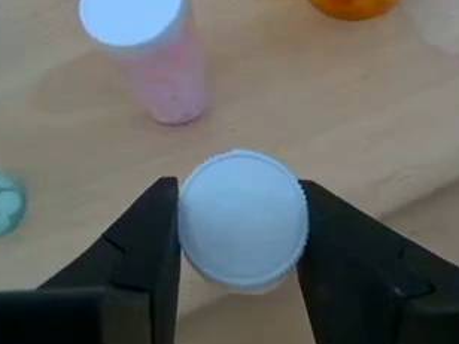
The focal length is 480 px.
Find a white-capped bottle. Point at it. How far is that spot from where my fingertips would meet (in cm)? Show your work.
Where the fingertips would meet: pixel (241, 211), depth ≈ 11.0 cm
White-capped bottle: pixel (240, 219), depth ≈ 9.6 cm
Forward = object depth − fingertip depth = 9.6 − 11.0 = -1.4 cm
Right of the fingertips ≈ -0.1 cm
Down from the fingertips ≈ -0.1 cm
Distance = √(forward² + right² + down²) = √((-1.4)² + (-0.1)² + (-0.1)²) = 1.4 cm
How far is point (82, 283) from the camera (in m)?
0.062
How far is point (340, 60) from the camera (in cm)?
17.5
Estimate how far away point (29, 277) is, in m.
0.163
